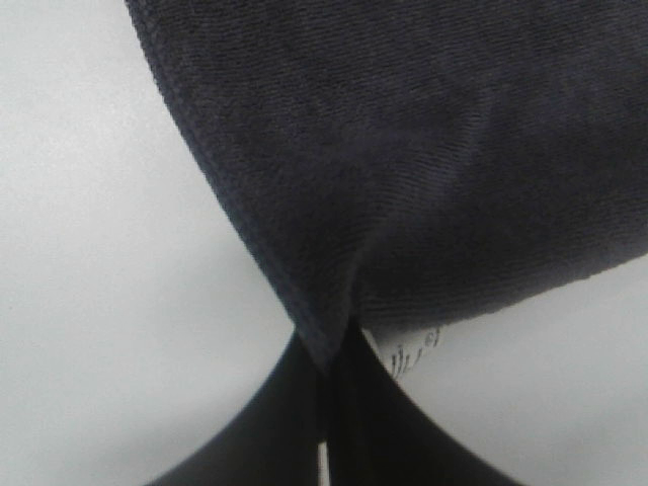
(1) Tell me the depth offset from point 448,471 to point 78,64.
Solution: 7.6 centimeters
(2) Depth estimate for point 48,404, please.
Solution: 14.6 centimeters
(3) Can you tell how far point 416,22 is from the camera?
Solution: 16.0 centimeters
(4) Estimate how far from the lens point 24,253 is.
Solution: 14.1 centimeters
